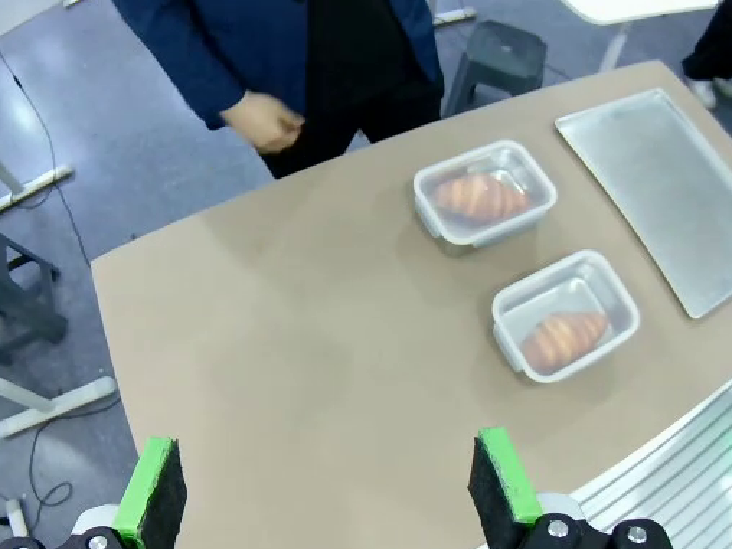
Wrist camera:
**Question:** How far is the surface at (x=104, y=222) to the surface at (x=175, y=294) in feet?
**Answer:** That's roughly 4.4 feet.

**Question:** How far is the surface at (x=330, y=69) to the surface at (x=98, y=358) in feet?
**Answer:** That's roughly 4.3 feet.

**Question:** How far is the surface at (x=729, y=469) to the surface at (x=558, y=36) in feet?
**Answer:** That's roughly 7.3 feet.

**Question:** I'd like to know which is nearer the camera: the surface at (x=729, y=469) or the surface at (x=98, y=358).
**Answer:** Closer: the surface at (x=729, y=469)

**Question:** Which is the far one, the surface at (x=175, y=294) or the surface at (x=130, y=471)?
**Answer:** It would be the surface at (x=130, y=471).

**Question:** Need depth of the surface at (x=104, y=222) from the camera. (in feet)
**Answer:** The camera is 6.0 feet from the surface at (x=104, y=222).

